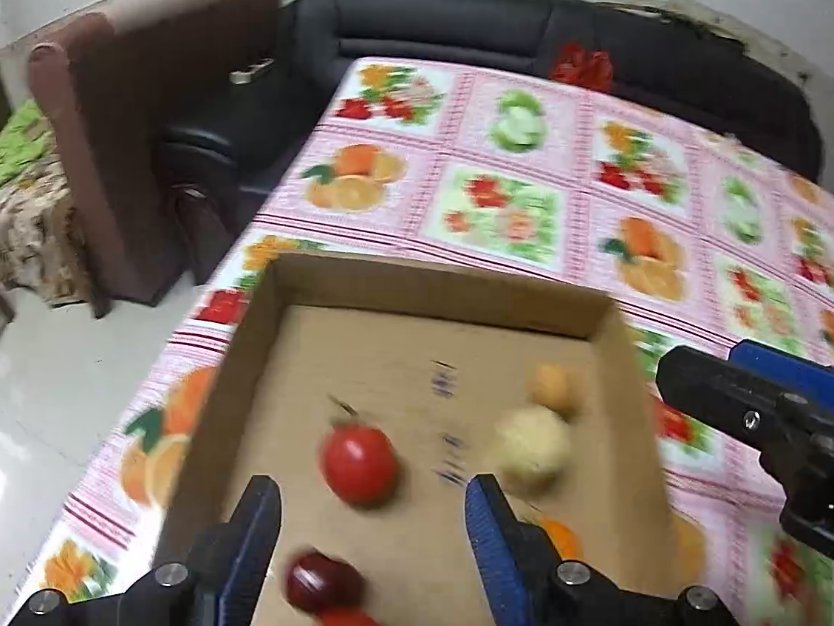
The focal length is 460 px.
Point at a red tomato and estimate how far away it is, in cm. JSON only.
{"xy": [360, 462], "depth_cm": 18.0}
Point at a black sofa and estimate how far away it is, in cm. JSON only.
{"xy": [543, 39], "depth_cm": 98.6}
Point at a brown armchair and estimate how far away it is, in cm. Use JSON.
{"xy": [127, 129], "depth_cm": 94.9}
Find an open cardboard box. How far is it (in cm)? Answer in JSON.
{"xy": [432, 288], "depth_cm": 24.9}
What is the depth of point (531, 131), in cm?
35.6
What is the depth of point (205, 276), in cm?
137.9
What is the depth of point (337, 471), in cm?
18.2
